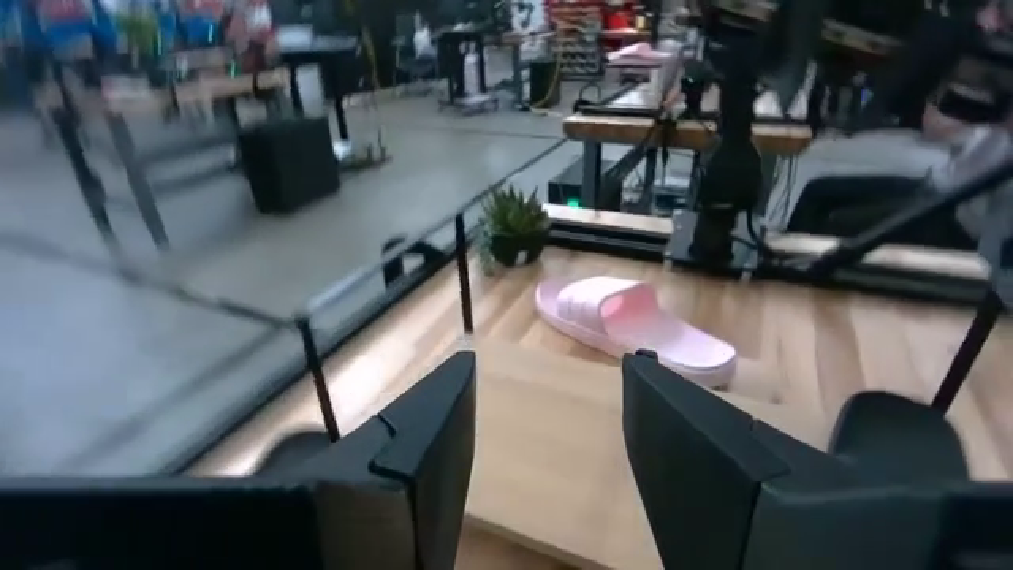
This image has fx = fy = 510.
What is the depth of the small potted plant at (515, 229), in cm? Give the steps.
Actual size ~ 11.7 cm
Edges: (515, 187), (515, 265)
Apparent size = 265 - 187 = 78 px
Depth = focal length * actual size / apparent size = 510 * 11.7 / 78 = 76.5 cm
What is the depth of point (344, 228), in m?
3.390
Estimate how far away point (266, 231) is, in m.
3.412
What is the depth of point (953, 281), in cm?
67.0
